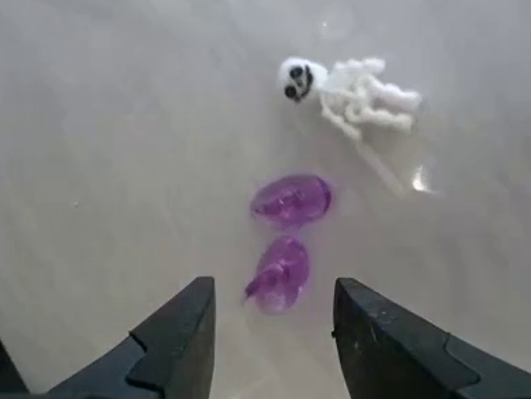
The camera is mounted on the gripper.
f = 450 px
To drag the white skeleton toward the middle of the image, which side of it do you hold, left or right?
Left.
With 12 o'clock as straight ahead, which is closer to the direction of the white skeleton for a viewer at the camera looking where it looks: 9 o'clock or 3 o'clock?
3 o'clock.
